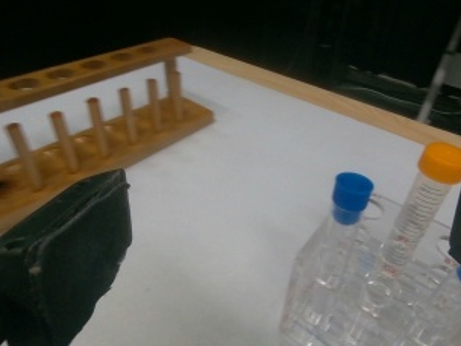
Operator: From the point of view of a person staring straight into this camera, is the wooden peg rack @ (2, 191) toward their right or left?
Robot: right
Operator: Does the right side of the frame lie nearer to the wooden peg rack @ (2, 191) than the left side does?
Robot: no
